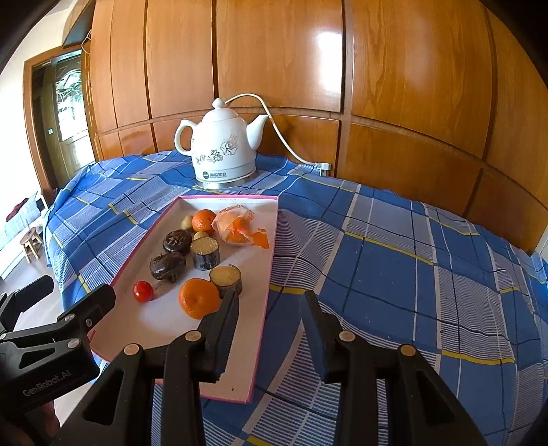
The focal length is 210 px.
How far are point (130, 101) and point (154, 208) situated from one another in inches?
30.22

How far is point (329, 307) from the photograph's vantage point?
21.9 cm

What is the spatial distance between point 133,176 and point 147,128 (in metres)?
0.335

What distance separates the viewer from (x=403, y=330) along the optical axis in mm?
189

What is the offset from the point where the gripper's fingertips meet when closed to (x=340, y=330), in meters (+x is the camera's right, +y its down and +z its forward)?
(0.031, 0.004, -0.045)

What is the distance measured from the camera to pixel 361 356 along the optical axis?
0.214 feet

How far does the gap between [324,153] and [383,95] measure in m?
0.223

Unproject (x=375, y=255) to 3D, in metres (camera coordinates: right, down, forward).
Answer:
(0.158, 0.023, 0.286)

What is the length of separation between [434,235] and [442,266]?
3.51 inches

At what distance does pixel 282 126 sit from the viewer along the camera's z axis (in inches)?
20.00

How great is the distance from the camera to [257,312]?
210 millimetres

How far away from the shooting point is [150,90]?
59.6 cm

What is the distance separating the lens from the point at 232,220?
26.4 centimetres

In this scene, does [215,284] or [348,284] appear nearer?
[215,284]

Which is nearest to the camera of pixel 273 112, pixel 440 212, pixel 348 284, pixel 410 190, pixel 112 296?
pixel 112 296

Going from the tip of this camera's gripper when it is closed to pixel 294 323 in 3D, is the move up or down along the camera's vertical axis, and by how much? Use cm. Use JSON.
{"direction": "down", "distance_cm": 4.8}

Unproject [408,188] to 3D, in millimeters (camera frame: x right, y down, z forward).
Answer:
(351, -129, 439)

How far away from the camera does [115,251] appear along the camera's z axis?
0.288 meters

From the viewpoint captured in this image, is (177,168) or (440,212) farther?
(177,168)

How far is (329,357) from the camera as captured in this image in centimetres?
7.0

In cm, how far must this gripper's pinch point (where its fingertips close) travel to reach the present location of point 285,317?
9.1

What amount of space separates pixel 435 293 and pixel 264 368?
9.87 inches

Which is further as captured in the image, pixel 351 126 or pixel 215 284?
pixel 351 126

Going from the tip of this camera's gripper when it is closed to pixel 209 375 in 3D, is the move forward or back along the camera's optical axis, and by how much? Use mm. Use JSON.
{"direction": "back", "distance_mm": 67}

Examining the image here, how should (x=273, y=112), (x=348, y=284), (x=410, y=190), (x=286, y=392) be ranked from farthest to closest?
1. (x=273, y=112)
2. (x=410, y=190)
3. (x=348, y=284)
4. (x=286, y=392)

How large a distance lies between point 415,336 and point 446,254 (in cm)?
19.6

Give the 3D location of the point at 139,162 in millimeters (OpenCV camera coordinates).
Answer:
(-509, -303, 674)
